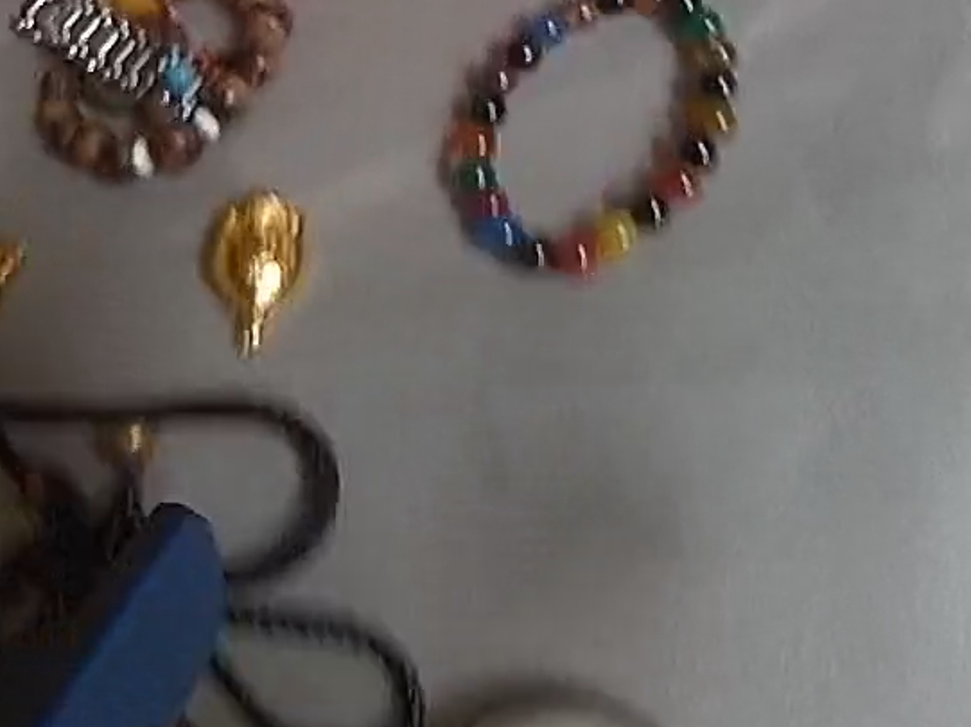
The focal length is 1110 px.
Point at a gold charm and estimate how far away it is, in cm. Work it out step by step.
Location: (259, 232)
Opposite edges: (253, 192), (253, 352)
Apparent size = 352 - 192 = 160 px
Actual size ≈ 3.3 cm
Depth = focal length × actual size / apparent size = 1110 × 3.3 / 160 = 22.9 cm
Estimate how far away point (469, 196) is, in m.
0.220
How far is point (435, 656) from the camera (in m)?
0.171
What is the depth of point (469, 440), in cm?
19.2
